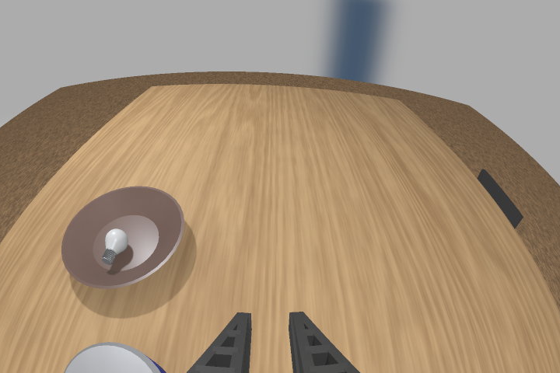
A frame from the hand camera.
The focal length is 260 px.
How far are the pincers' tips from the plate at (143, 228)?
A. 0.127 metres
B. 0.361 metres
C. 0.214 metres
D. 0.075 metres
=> C
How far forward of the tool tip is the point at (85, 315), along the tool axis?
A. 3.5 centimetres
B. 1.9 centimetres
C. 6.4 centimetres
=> C
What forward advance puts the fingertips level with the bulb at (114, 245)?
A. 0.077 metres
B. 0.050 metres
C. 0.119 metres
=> C
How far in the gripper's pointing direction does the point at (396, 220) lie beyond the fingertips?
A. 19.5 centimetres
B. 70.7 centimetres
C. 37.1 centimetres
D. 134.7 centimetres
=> A
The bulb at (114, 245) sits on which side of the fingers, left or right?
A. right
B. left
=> B
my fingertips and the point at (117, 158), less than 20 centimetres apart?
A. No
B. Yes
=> A
